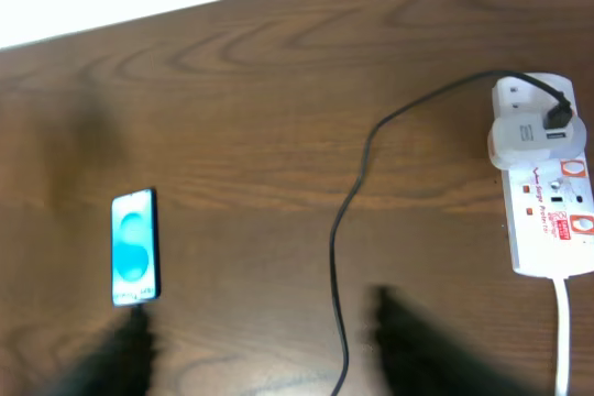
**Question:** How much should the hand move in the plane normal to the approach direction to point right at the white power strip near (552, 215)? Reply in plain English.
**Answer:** Aligning the claw with the white power strip near (552, 215) in the gripper's own frame takes 28.0 cm to the right and 8.2 cm down.

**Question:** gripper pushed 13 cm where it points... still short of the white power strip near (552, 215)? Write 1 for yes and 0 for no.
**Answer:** 1

